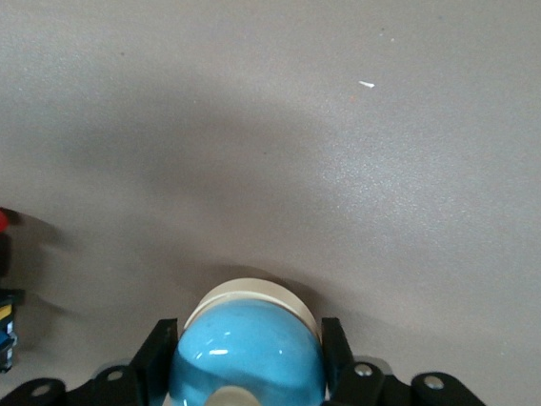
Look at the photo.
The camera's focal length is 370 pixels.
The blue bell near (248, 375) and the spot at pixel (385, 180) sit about 96 mm from each other.
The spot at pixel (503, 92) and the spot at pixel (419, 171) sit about 48 mm from each other.
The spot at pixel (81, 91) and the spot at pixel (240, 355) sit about 126 mm from each other.
